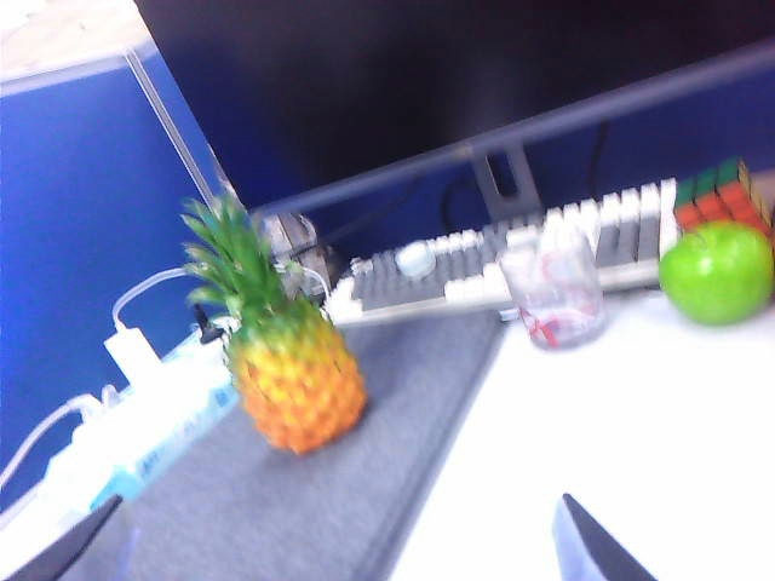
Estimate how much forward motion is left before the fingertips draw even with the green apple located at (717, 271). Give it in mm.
301mm

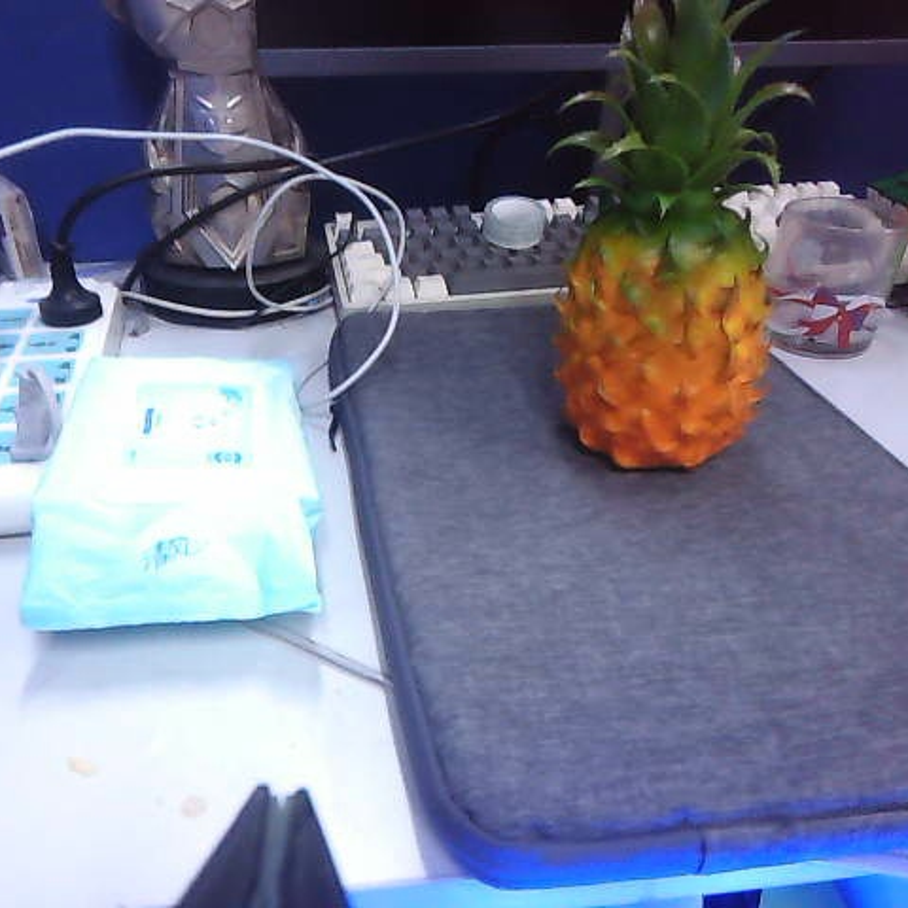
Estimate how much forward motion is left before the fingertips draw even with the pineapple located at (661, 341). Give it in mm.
298mm

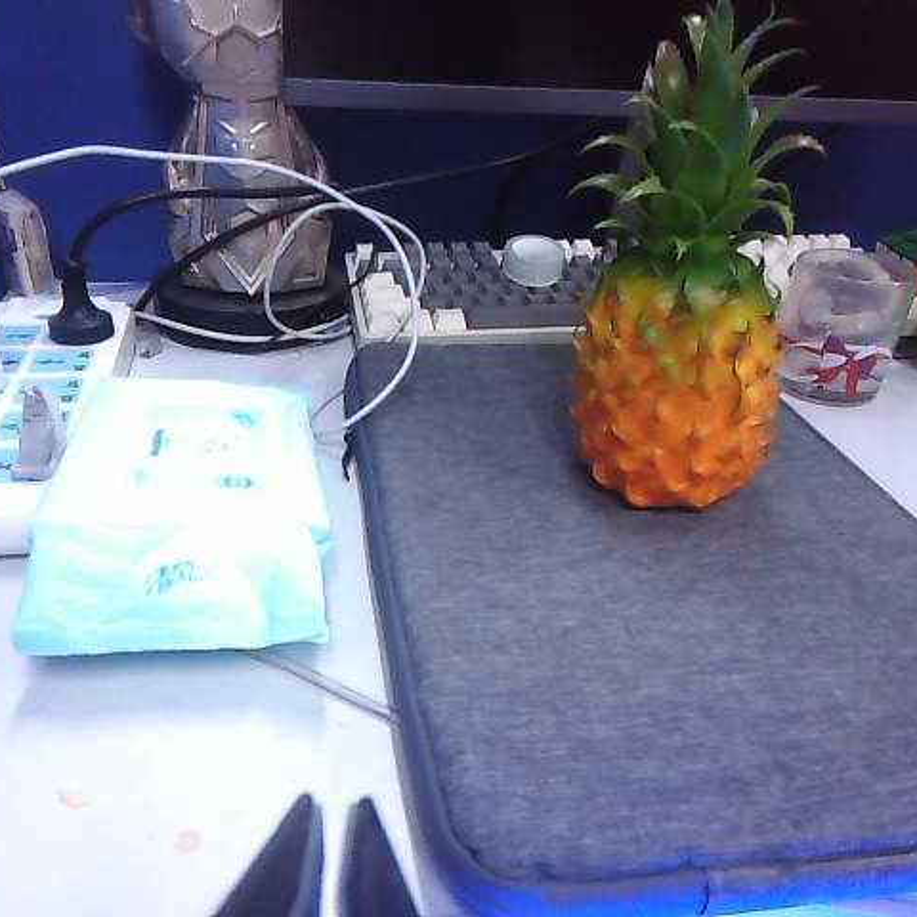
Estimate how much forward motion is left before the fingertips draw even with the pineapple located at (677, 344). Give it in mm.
300mm

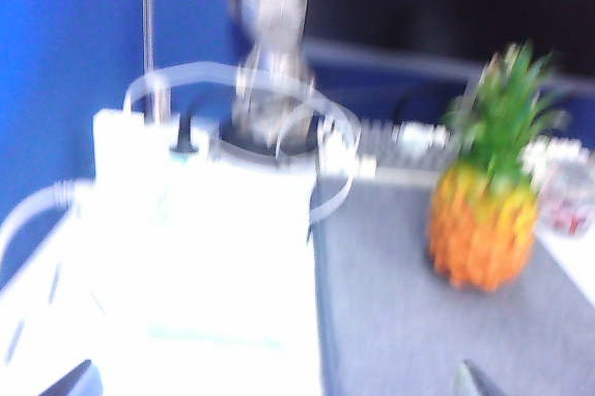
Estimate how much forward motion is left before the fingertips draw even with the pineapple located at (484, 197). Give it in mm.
292mm

